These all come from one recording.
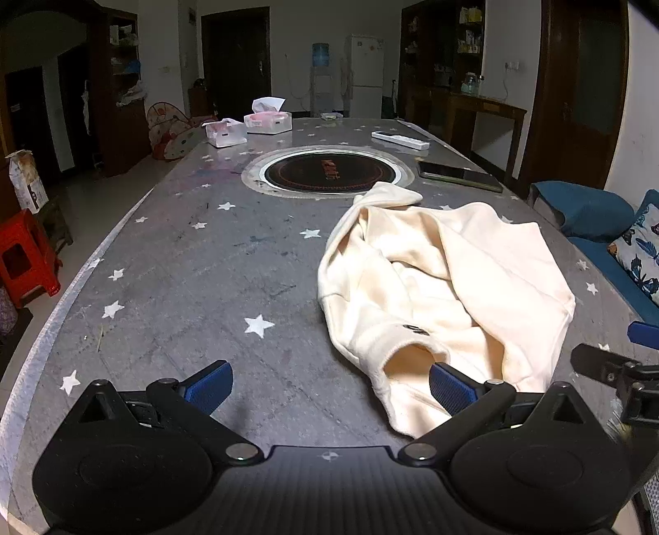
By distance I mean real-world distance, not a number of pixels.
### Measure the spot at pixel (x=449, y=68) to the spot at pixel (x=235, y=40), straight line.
Approximately 3.11 m

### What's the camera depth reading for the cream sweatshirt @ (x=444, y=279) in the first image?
Approximately 0.28 m

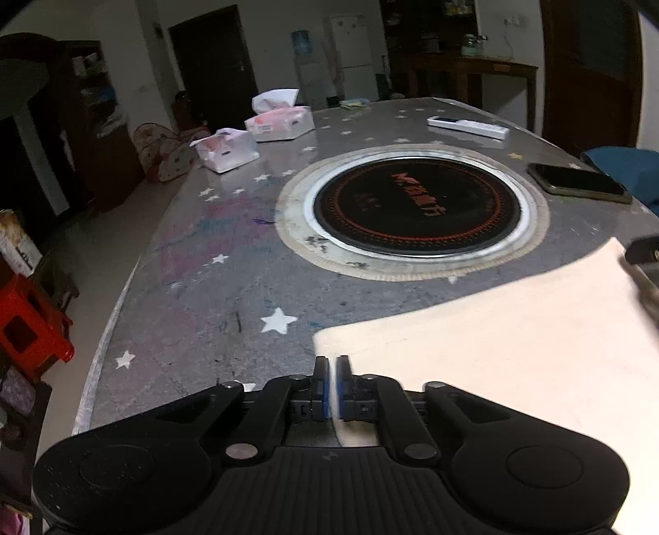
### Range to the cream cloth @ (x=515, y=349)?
Approximately 0.16 m

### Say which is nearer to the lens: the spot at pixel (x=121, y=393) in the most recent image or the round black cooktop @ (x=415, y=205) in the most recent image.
The spot at pixel (x=121, y=393) in the most recent image

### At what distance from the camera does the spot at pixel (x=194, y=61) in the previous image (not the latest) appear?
Approximately 3.22 m

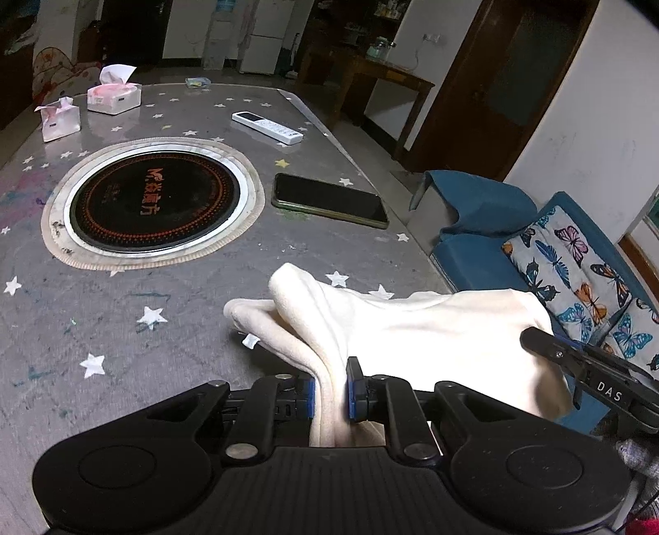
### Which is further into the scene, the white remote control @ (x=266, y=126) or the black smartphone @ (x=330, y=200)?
The white remote control

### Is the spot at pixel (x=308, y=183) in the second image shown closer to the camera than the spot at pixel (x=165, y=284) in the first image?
Nope

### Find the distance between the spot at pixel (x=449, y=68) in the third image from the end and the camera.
Approximately 2.89 m

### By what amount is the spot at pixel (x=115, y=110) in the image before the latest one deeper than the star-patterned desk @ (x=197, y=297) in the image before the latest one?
Approximately 2.30 m

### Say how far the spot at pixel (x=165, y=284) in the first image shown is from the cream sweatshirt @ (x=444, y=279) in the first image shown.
Approximately 0.28 m

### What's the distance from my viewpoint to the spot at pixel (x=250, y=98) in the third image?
Approximately 0.67 m

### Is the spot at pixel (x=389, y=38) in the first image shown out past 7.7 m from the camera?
Nope

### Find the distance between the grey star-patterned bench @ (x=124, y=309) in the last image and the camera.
Approximately 0.22 m

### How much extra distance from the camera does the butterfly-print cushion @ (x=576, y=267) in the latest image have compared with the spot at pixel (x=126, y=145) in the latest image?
Approximately 0.67 m

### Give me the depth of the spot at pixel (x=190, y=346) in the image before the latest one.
Approximately 0.21 m

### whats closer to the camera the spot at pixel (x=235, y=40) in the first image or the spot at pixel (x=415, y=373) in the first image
The spot at pixel (x=415, y=373) in the first image

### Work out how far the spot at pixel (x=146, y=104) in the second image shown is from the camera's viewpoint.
Approximately 2.75 m

